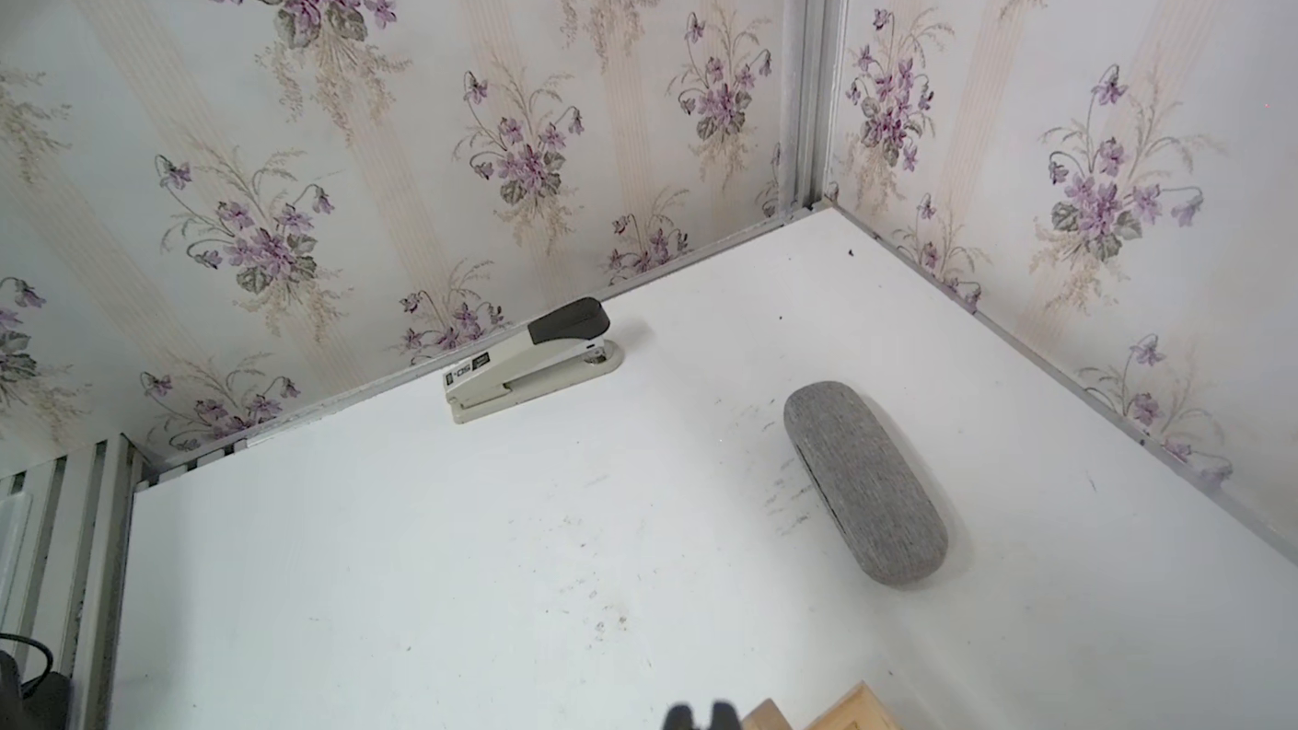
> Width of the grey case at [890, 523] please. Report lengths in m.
Around 0.063 metres
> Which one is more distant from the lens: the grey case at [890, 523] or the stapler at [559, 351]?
The stapler
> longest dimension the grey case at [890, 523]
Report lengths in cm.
Around 15.6 centimetres
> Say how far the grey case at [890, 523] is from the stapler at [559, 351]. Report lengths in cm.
Around 29.6 centimetres
